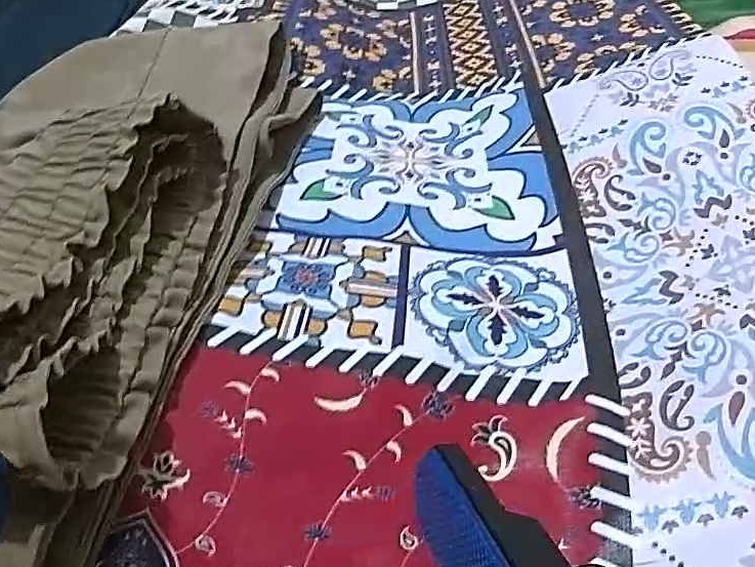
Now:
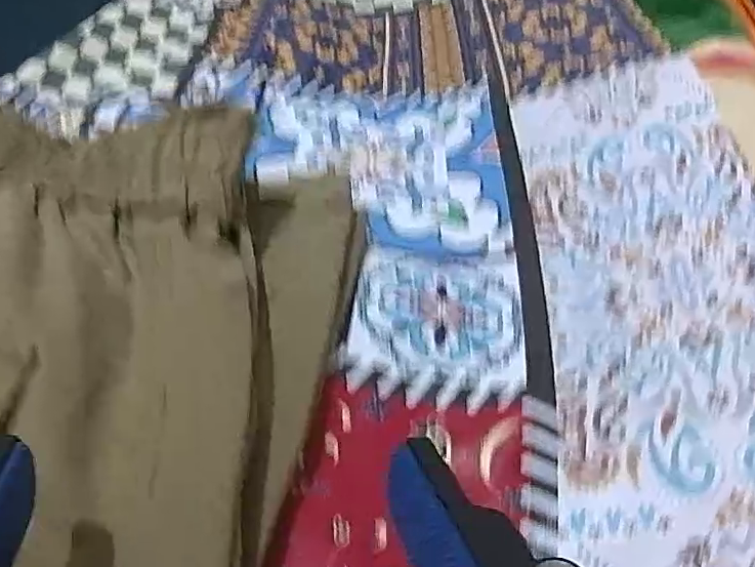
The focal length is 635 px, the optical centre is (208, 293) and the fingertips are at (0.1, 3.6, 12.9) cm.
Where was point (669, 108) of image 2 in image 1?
[706, 88]
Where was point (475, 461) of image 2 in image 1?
[541, 460]
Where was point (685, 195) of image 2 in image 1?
[731, 175]
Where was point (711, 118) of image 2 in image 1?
[749, 95]
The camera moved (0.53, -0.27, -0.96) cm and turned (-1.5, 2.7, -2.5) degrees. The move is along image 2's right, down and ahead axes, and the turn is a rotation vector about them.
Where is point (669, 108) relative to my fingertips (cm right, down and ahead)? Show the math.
In image 1: (706, 88)
Lens distortion: too large to triangulate
Estimated depth ≈ 21.0 cm
Right of the camera ≈ 19.8 cm
Down from the camera ≈ -7.9 cm
Offset = (right, down, depth) - fingertips = (19.8, -7.9, 21.0) - (0.1, 3.6, 12.9) = (19.7, -11.5, 8.1) cm
Would closing now pinch that exact spot? no
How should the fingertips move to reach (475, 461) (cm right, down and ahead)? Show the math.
In image 1: (541, 460)
Lens distortion: too large to triangulate
Estimated depth ≈ 17.1 cm
Right of the camera ≈ 7.9 cm
Down from the camera ≈ 5.0 cm
Offset = (right, down, depth) - fingertips = (7.9, 5.0, 17.1) - (0.1, 3.6, 12.9) = (7.8, 1.4, 4.2) cm
Would closing now pinch that exact spot? no
